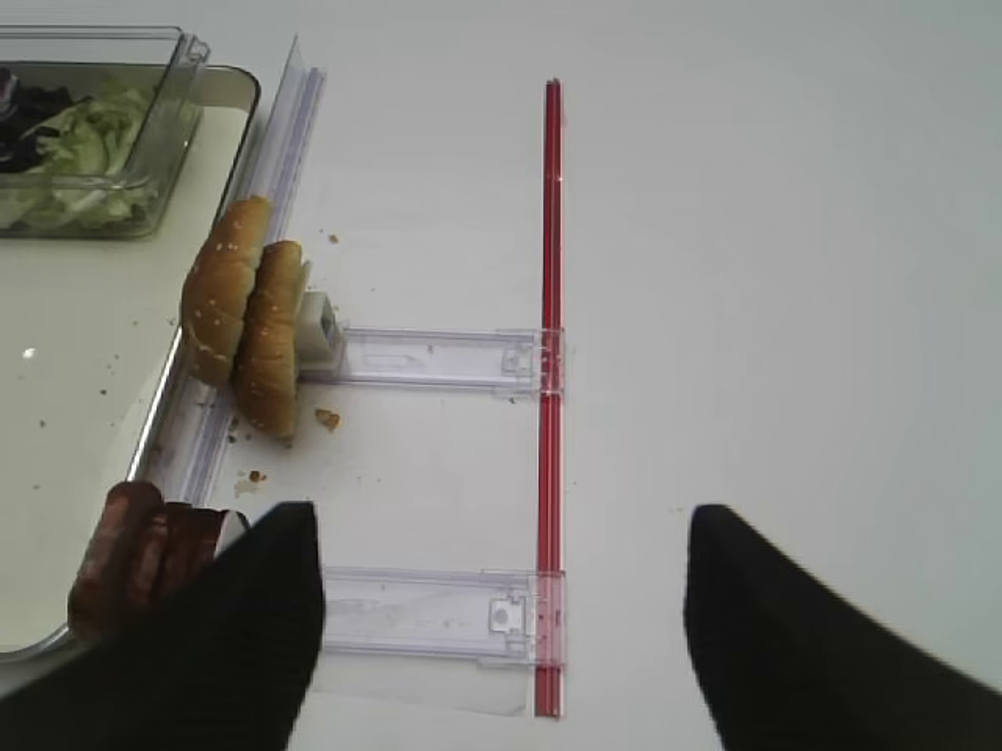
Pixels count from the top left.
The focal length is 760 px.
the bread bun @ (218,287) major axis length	7.6 centimeters.
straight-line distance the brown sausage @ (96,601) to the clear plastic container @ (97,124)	31.6 centimeters.
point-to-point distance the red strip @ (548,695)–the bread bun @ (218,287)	21.0 centimeters.
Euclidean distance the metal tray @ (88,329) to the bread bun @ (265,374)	15.0 centimeters.
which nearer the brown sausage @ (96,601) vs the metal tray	The brown sausage.
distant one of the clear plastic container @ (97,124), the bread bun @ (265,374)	The clear plastic container.
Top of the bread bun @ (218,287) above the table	10.2 centimeters.
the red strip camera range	30.9 centimeters.
